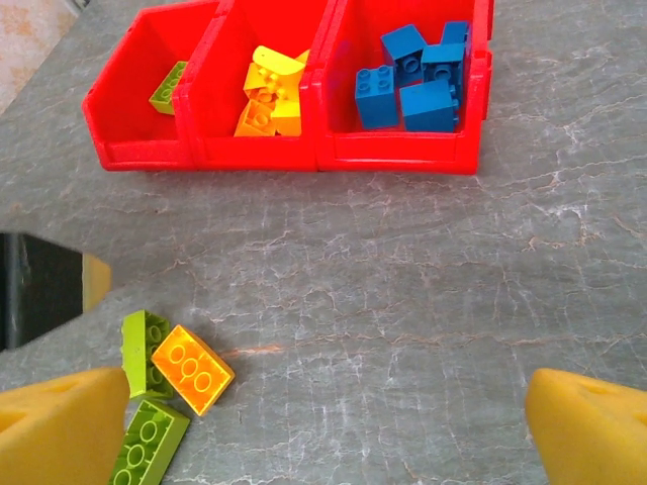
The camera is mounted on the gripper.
Q: For the orange brick @ <192, 369> to be deleted by the crop, which half of the frame should be trimmed off, left or right?
A: Left.
Q: Which way should the camera pan to push the orange brick @ <192, 369> out of the frame as quickly as possible: right or left?
A: Right.
